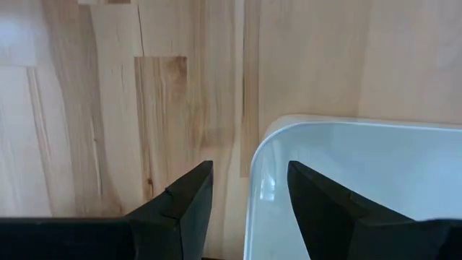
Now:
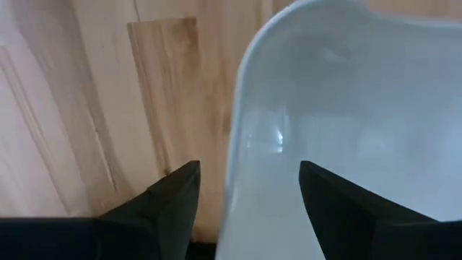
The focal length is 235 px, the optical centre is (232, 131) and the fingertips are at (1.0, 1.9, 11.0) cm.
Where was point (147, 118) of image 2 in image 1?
[139, 132]
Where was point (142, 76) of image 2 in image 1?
[140, 98]
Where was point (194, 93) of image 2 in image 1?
[179, 114]
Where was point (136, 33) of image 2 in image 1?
[140, 64]
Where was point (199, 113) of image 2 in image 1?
[182, 131]
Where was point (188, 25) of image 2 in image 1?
[180, 62]
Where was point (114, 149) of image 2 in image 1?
[107, 160]
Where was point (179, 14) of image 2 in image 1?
[174, 54]
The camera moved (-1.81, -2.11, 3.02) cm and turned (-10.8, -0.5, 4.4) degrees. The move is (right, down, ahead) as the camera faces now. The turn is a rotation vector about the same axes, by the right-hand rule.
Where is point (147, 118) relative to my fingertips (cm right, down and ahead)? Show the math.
In image 1: (139, 132)
Lens distortion: small
With the camera's turn undone = (139, 132) rotated by (10.8, 0.5, -4.4) degrees = (139, 95)
Parallax in y = 95 - 118 = -23 px
Pixels from centre = 95 - 131 = -36 px
Depth = (focal length * move down - pixels from centre * move ahead) / parallax = (235 * (-2.11) - (-36) * 3.02) / (-23) = (-495.85 - (-108.72)) / (-23) = -387.13 / (-23) = 16.8 cm
Right of the camera = (x - centre x) * depth / focal length = (147 - 232) * 16.8 / 235 = -6.1 cm
Down from the camera = (y - centre y) * depth / focal length = (118 - 131) * 16.8 / 235 = -0.9 cm
Offset = (right, down, depth) - fingertips = (-6.1, -0.9, 16.8) - (1.0, 1.9, 11.0) = (-7.1, -2.8, 5.8) cm
Between the fingers? no
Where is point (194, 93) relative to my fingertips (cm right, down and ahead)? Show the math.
In image 1: (179, 114)
Lens distortion: small
With the camera's turn undone = (179, 114) rotated by (10.8, 0.5, -4.4) degrees = (177, 73)
Parallax in y = 73 - 93 = -20 px
Pixels from centre = 73 - 131 = -58 px
Depth = (focal length * move down - pixels from centre * move ahead) / parallax = (235 * (-2.11) - (-58) * 3.02) / (-20) = (-495.85 - (-175.16)) / (-20) = -320.69 / (-20) = 16.0 cm
Right of the camera = (x - centre x) * depth / focal length = (194 - 232) * 16.0 / 235 = -2.6 cm
Down from the camera = (y - centre y) * depth / focal length = (93 - 131) * 16.0 / 235 = -2.6 cm
Offset = (right, down, depth) - fingertips = (-2.6, -2.6, 16.0) - (1.0, 1.9, 11.0) = (-3.6, -4.5, 5.0) cm
Between the fingers? no
